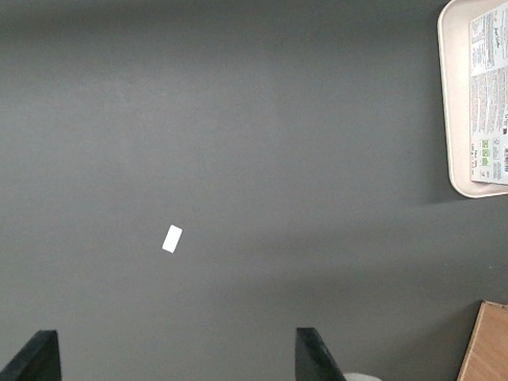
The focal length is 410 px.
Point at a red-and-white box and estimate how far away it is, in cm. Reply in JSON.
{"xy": [501, 33], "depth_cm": 47.2}
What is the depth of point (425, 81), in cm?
54.0
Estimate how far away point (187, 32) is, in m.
0.546
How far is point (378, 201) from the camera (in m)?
0.563
